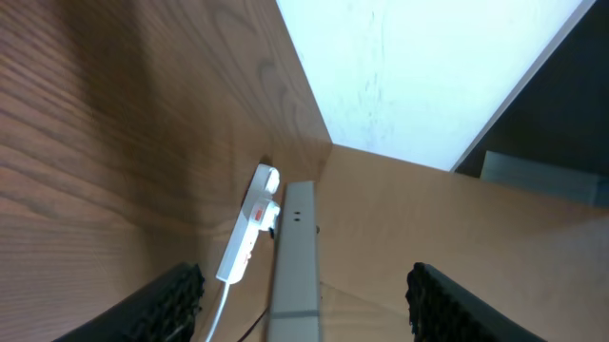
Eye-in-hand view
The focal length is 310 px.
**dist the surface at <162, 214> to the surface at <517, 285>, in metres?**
0.820 metres.

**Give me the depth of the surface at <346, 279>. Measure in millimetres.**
847 millimetres.

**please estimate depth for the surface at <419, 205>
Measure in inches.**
33.9 inches.

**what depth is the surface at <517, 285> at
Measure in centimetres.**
74.8 centimetres.

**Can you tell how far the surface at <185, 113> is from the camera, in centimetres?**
33.9 centimetres.

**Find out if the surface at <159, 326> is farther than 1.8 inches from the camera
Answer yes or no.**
Yes.

